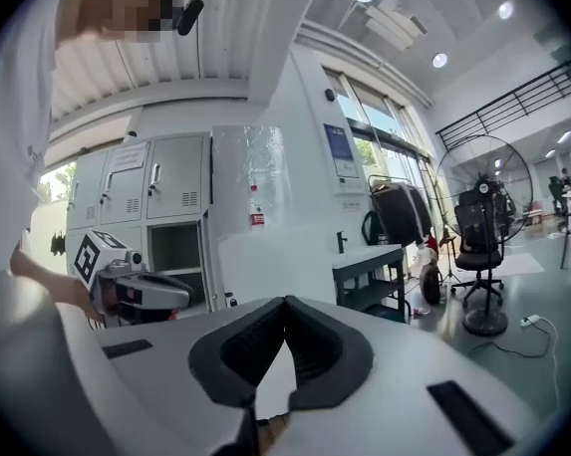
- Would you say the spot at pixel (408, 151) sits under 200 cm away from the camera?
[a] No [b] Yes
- [a]
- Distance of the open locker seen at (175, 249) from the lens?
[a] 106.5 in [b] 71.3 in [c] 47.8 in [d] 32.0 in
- [d]
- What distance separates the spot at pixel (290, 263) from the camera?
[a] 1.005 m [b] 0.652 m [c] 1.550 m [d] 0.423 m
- [b]
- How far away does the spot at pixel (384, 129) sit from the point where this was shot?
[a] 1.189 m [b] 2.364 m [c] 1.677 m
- [b]
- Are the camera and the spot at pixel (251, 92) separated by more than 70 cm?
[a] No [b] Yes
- [b]
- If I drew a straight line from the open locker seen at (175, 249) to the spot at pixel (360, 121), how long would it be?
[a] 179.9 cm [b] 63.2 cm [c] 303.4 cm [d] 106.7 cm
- [c]
